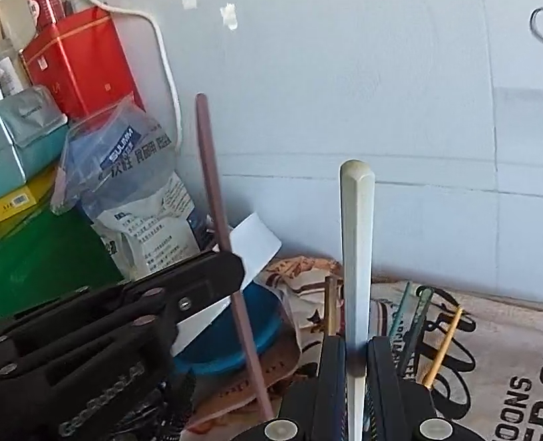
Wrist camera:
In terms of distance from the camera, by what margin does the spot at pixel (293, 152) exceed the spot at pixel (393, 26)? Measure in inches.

Approximately 5.6 inches

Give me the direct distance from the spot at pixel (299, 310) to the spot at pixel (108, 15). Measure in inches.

Approximately 17.4 inches

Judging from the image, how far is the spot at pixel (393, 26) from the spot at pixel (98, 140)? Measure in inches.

Approximately 12.0 inches

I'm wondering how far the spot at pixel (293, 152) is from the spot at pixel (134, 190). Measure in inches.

Approximately 6.7 inches

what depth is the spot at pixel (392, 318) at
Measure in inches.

Approximately 17.7 inches

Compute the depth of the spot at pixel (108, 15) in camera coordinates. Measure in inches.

Approximately 18.0 inches

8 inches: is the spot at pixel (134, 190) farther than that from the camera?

Yep

